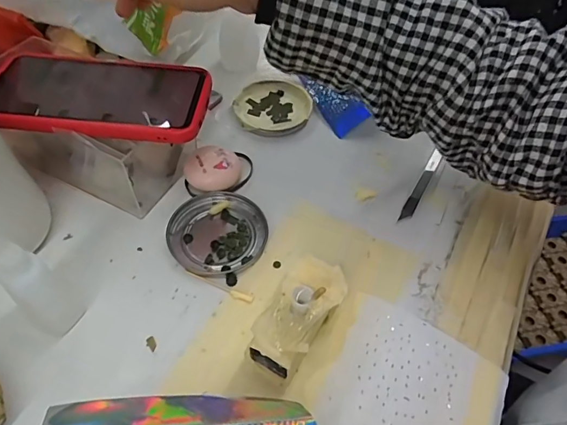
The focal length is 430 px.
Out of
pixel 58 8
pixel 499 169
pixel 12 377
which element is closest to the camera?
pixel 12 377

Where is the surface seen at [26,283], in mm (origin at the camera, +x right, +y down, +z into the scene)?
(-153, 43, 253)

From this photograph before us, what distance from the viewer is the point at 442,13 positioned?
0.286 metres

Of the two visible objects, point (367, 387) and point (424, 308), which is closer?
point (367, 387)

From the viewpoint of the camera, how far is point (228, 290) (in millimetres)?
323

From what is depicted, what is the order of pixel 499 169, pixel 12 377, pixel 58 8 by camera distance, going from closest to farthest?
1. pixel 12 377
2. pixel 499 169
3. pixel 58 8

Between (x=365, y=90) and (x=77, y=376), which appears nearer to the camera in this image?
(x=77, y=376)

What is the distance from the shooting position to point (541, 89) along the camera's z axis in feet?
0.977

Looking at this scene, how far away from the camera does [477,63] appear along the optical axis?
0.940 feet

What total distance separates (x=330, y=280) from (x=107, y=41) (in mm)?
318

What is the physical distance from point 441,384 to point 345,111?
26.2 cm

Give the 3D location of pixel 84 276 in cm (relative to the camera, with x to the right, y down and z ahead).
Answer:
(-15.2, 4.9, 32.6)

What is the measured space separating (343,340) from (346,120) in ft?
0.750

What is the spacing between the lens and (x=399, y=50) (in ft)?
0.966

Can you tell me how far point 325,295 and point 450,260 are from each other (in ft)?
0.405

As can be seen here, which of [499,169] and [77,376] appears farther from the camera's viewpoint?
[499,169]

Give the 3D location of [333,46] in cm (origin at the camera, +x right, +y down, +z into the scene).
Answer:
(3.4, -11.1, 28.9)

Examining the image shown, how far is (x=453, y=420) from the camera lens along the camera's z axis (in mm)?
275

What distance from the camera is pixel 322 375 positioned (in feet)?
0.950

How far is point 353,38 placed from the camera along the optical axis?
11.06 inches

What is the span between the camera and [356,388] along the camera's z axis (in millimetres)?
286

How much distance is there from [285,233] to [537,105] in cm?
20.0

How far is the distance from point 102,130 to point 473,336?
30.6cm
